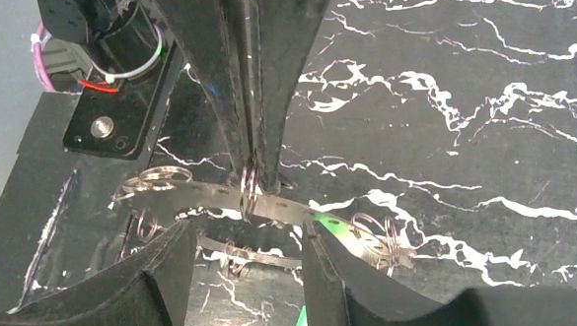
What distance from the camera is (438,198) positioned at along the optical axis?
308 millimetres

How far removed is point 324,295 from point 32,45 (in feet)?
1.43

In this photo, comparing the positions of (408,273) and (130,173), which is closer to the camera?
(408,273)

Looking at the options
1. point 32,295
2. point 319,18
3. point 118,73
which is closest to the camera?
point 319,18

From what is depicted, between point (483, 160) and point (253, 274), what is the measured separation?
0.19 metres

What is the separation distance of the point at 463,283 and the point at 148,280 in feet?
0.81

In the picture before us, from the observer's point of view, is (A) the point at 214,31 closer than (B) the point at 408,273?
Yes

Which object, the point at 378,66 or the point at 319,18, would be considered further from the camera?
the point at 378,66

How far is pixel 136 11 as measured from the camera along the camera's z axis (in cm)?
33.1

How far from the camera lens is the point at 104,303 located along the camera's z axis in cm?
7.2

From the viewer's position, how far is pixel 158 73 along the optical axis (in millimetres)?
374

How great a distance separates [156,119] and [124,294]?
0.998ft

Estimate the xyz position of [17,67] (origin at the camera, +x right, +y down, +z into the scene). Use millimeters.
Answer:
(-263, -93, 403)

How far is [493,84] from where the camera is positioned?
34.3 centimetres

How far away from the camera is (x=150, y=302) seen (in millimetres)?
87

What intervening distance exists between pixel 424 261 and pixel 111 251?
228mm

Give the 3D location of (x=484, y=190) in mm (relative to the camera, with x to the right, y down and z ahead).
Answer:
(139, 20, 308)

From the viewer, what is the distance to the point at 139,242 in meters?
0.32

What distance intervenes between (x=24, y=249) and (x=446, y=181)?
32.5cm

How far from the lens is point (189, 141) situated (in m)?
0.35

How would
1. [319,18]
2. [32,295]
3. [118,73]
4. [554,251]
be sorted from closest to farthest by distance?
[319,18]
[554,251]
[32,295]
[118,73]

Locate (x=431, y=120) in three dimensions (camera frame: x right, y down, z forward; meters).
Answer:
(0.109, -0.032, 0.335)

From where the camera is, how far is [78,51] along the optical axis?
0.39 m
